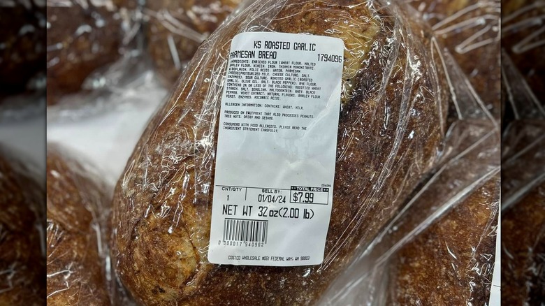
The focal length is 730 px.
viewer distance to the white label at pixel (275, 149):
365 millimetres
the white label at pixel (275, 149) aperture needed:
58 millimetres
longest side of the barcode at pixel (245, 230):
22 millimetres
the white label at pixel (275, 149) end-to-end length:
116 millimetres
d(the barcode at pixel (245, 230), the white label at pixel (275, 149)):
43 millimetres
